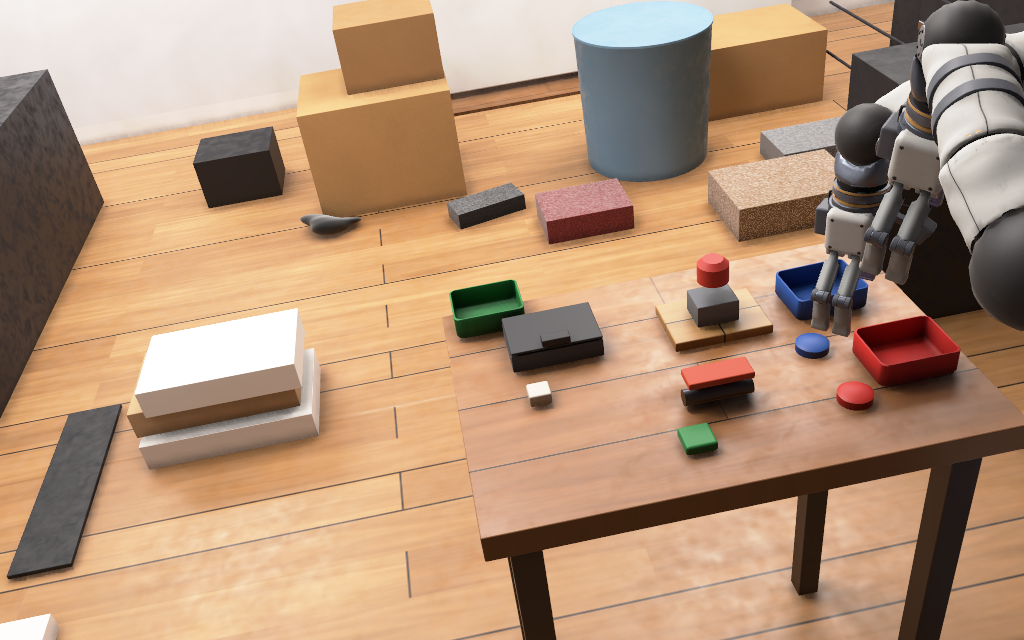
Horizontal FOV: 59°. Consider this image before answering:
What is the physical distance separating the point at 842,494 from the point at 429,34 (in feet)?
6.97

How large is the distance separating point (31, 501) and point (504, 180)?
197.6 centimetres

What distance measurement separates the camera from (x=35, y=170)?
10.532 ft

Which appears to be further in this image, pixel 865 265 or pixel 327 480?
pixel 327 480

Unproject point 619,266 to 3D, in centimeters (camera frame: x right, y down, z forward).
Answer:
(34.6, -17.2, 291.0)

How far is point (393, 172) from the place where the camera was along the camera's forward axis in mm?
3363

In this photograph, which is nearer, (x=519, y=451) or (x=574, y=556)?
(x=519, y=451)

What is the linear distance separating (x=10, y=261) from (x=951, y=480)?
280.9 cm

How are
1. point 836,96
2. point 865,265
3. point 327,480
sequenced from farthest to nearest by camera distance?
point 836,96
point 327,480
point 865,265

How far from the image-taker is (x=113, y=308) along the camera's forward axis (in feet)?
10.13

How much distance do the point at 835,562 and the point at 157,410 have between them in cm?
164.5

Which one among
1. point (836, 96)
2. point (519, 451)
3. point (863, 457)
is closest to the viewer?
point (863, 457)

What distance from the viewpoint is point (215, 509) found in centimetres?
222.8

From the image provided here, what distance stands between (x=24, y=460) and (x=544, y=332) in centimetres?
186.9

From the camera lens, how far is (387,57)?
325.0cm

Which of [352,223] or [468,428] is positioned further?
[352,223]

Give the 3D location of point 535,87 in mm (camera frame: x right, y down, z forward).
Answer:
(111, -1094, 4255)

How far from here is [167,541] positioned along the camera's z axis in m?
2.16

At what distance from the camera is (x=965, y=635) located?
5.587 ft

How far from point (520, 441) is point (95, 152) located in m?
3.86

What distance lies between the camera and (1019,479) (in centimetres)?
199.3

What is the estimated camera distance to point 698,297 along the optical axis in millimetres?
1268

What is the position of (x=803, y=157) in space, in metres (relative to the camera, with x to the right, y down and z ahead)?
(1.003, -0.559, 3.111)
